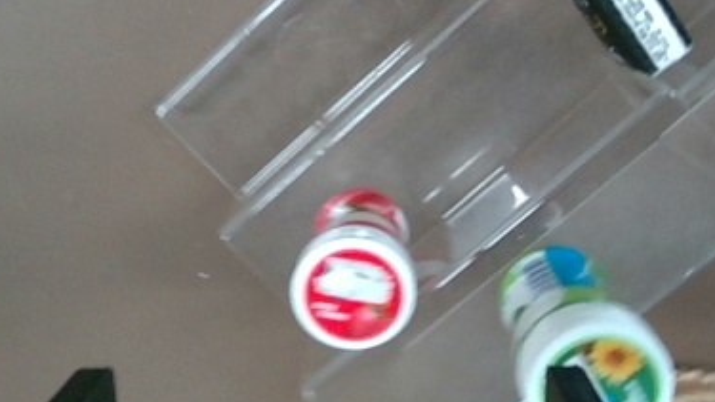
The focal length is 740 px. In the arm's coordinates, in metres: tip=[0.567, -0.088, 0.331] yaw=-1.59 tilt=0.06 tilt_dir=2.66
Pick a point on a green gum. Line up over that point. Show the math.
Green gum: at (588, 338)
Spot straight below the gripper: (378, 128)
Gap right in the image ≈ 0.081 m
Gap up in the image ≈ -0.046 m
Image right, in the arm's axes = (cos(yaw), sin(yaw)) = (cos(-1.59), sin(-1.59)) = (-0.019, -1.000)
Image up, in the arm's axes = (-sin(yaw), cos(yaw)) = (1.000, -0.019)
Move = gap right × image right + gap up × image up = 0.081 × (-0.019, -1.000) + (-0.046) × (1.000, -0.019) = (-0.048, -0.080) m
New position = tip + move = (0.567, -0.088) + (-0.048, -0.080) = (0.519, -0.168) m
Length of the move = √((-0.048)² + (-0.080)²) = 0.093 m
Lined up before the move (within 0.02 m)? 0.093 ≥ 0.02, so no
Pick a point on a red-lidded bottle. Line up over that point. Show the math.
Red-lidded bottle: at (355, 288)
Spot straight below the gripper: (378, 128)
Gap right in the image ≈ -0.008 m
Gap up in the image ≈ -0.052 m
Image right, in the arm's axes = (cos(yaw), sin(yaw)) = (cos(-1.59), sin(-1.59)) = (-0.019, -1.000)
Image up, in the arm's axes = (-sin(yaw), cos(yaw)) = (1.000, -0.019)
Move = gap right × image right + gap up × image up = -0.008 × (-0.019, -1.000) + (-0.052) × (1.000, -0.019) = (-0.052, 0.009) m
New position = tip + move = (0.567, -0.088) + (-0.052, 0.009) = (0.515, -0.079) m
Length of the move = √((-0.052)² + 0.009²) = 0.053 m
Lined up before the move (within 0.02 m)? 0.053 ≥ 0.02, so no
